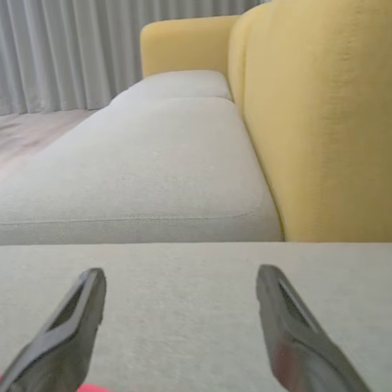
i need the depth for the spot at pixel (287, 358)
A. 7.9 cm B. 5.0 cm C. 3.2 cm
A. 7.9 cm

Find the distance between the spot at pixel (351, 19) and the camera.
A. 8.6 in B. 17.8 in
B. 17.8 in

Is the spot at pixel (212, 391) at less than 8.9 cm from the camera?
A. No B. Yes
A. No

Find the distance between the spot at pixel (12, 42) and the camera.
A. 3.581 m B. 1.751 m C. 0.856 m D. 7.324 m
A. 3.581 m

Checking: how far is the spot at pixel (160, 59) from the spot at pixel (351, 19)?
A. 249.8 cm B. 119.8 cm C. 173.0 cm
A. 249.8 cm

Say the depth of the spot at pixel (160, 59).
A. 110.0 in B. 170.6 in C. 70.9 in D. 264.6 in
A. 110.0 in

